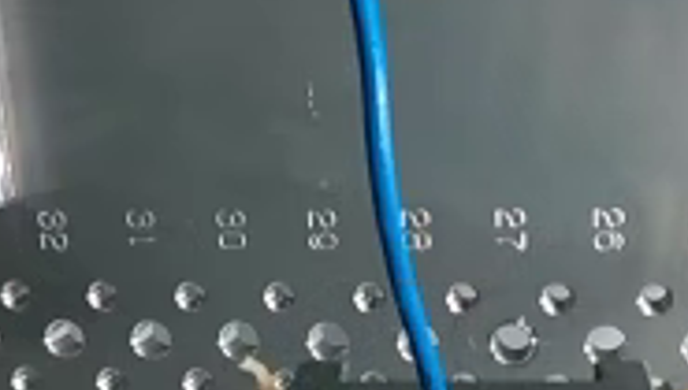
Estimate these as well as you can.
Query: Need to know the nearer one: pixel [648, 109] or pixel [5, 217].
Result: Pixel [648, 109].
Query: Length of the straight line joining pixel [76, 5] and pixel [306, 42]?
Result: 4.9 cm.
Query: Determine the distance from pixel [637, 339] to pixel [648, 109].
Result: 4.8 cm.
Query: How far is pixel [362, 358] from where the picture was taken?
Result: 24.2 cm.
Query: How far off is pixel [637, 339] from whoever took this picture?
Result: 22.7 cm.
